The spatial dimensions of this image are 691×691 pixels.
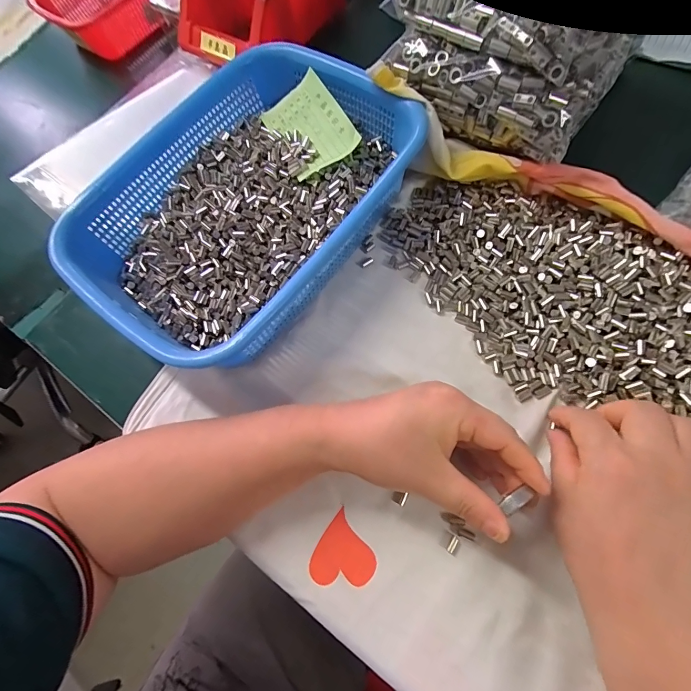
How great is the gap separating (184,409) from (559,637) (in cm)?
29.7

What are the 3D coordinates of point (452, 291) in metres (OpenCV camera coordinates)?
(0.090, -0.045, 0.322)

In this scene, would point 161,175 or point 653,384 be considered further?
point 161,175

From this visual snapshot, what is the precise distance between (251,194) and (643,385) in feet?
1.130

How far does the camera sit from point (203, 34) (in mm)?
420

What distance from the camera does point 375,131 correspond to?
352 millimetres

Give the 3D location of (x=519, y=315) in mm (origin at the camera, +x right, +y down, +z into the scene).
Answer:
(135, -23, 298)

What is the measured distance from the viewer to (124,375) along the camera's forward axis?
1.395ft

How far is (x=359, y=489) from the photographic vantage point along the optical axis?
275 mm

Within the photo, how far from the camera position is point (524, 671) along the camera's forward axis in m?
0.228

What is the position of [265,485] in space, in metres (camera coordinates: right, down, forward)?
(-0.050, 0.086, 0.237)

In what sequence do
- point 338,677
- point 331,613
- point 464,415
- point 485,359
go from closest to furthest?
point 464,415, point 331,613, point 485,359, point 338,677

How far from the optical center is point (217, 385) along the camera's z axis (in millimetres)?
312

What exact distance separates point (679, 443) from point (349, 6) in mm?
566

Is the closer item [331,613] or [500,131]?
[331,613]

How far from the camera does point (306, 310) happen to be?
327mm

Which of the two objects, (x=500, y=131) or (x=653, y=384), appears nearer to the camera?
(x=653, y=384)

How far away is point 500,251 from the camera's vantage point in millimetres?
311

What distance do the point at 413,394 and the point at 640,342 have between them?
0.175 m

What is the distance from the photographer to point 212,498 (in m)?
0.235

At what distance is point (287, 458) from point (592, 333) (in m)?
0.235

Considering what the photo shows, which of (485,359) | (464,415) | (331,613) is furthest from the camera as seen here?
(485,359)

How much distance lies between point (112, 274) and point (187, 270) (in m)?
0.072
